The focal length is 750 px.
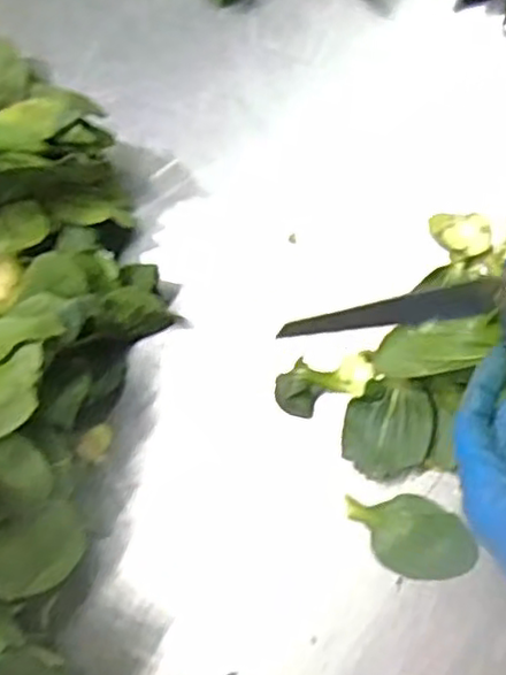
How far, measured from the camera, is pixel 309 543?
0.461m

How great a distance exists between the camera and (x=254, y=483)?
0.480m

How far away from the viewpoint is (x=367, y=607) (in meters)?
0.439

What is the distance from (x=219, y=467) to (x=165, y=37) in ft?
1.006

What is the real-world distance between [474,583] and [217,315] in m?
0.225

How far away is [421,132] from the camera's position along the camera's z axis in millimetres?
489

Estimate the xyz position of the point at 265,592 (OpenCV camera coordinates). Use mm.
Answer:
(11, 147, 460)

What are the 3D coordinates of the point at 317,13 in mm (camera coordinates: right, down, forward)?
(48, -239, 535)

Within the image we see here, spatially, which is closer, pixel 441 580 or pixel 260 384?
pixel 441 580

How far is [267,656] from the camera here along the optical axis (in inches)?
17.66

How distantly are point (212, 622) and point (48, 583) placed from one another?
9.3 centimetres

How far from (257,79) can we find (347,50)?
6.8cm

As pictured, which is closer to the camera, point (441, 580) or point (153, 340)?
point (441, 580)

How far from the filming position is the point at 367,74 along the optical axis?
0.506 metres

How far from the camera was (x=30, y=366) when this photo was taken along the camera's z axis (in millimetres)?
401

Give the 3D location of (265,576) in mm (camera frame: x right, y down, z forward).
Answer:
(11, 138, 463)

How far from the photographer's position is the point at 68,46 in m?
0.560

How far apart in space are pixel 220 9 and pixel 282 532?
0.362 meters

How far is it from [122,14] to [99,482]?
13.07 inches

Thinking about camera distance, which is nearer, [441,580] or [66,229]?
[441,580]

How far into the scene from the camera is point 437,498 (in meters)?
0.445
